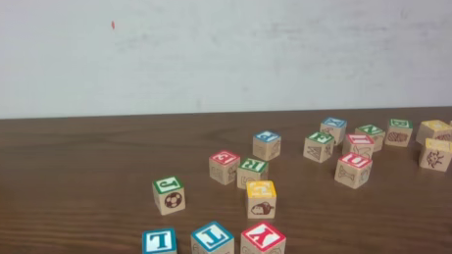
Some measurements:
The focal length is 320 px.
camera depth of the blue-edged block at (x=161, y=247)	11.2 inches
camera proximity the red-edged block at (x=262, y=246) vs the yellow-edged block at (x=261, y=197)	the red-edged block
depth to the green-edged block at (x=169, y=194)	14.0 inches
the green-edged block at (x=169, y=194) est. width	1.3 inches
